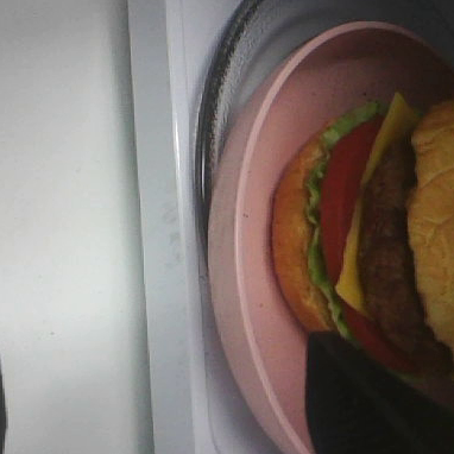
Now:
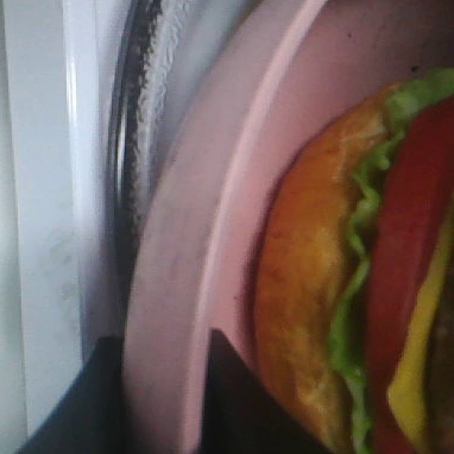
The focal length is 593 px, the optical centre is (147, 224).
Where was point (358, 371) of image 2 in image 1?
[326, 283]
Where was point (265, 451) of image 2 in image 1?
on the gripper
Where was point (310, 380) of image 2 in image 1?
[306, 293]
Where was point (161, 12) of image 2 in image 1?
[220, 97]
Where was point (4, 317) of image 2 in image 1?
[127, 274]
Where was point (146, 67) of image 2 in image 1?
[213, 125]
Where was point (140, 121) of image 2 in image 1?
[210, 154]
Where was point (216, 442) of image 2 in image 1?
on the gripper
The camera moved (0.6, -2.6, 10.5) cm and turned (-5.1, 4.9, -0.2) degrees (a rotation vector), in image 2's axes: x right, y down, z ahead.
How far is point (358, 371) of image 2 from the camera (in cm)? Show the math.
In image 1: (326, 283)
Lens distortion: small
Without the rotation = (326, 283) rotated by (5.1, -4.9, 0.2) degrees = (271, 230)
Parallax in y = 230 - 371 = -141 px
Pixels from centre = 230 - 224 = 6 px
Depth = (focal length × move down - pixels from centre × move ahead) / parallax = (593 × (-2.6) - 6 × 10.5) / (-141) = (-1541.8 - 63) / (-141) = -1604.8 / (-141) = 11.4 cm
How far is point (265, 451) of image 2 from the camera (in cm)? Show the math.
In image 1: it moves with the camera, so can't triangulate
Depth ≈ 7.7 cm
